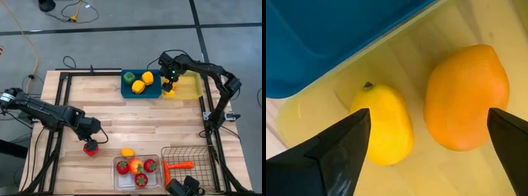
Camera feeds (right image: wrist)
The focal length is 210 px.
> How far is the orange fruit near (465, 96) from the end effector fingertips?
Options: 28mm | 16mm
28mm
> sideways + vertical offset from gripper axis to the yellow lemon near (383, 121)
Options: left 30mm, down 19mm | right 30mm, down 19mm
left 30mm, down 19mm
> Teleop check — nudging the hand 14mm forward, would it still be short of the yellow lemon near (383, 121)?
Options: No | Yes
Yes
